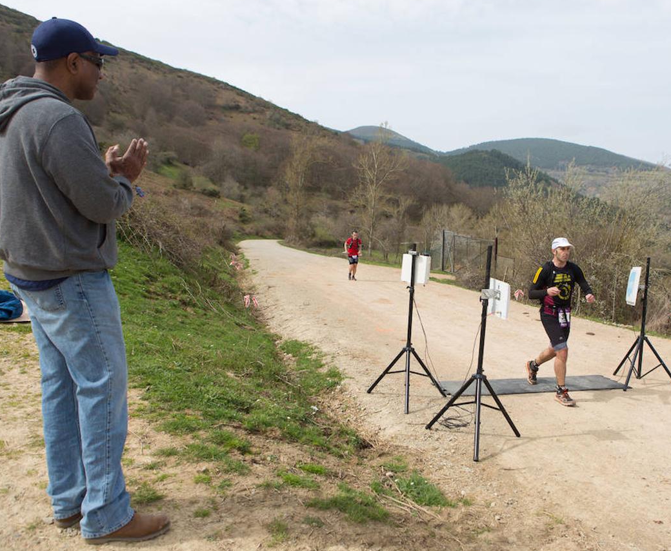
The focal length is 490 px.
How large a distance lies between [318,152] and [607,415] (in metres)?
51.4

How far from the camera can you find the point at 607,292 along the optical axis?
52.2 feet

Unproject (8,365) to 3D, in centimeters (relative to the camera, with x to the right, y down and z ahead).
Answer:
(-362, 99, 534)

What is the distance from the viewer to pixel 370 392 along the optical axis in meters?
7.41

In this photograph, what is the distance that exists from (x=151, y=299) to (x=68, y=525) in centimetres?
840

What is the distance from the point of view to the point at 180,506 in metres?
3.18

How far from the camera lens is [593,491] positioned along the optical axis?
4.80 meters

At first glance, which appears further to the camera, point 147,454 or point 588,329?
point 588,329

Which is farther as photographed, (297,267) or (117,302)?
(297,267)

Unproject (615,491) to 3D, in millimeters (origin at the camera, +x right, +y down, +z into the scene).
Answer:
(2758, 2132, 4809)

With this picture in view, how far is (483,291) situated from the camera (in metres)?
5.41

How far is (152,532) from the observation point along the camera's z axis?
277 cm

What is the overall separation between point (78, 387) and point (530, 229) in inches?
748

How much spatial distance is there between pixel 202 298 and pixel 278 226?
43.6 m

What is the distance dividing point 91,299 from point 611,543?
4.36 meters

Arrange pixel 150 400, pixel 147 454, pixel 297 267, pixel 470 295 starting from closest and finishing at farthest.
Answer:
pixel 147 454 → pixel 150 400 → pixel 470 295 → pixel 297 267

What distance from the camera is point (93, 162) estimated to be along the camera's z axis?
2.32 metres

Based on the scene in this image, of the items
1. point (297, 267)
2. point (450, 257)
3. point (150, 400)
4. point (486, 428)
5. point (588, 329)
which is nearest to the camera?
point (150, 400)

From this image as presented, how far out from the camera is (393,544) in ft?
11.0

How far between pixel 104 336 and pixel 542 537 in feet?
12.5

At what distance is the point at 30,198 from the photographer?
234cm

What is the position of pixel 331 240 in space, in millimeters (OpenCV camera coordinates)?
(-433, -3526, 49323)

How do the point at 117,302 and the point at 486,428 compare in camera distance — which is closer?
the point at 117,302
